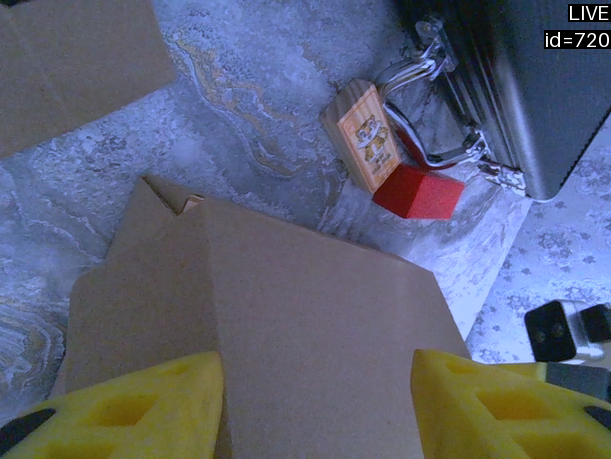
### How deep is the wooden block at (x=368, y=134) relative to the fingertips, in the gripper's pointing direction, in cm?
13.1

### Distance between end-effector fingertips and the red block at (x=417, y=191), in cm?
16.1

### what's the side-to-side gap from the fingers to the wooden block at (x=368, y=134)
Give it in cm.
right: 2.8

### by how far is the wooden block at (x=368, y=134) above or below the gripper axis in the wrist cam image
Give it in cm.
up: 3.2

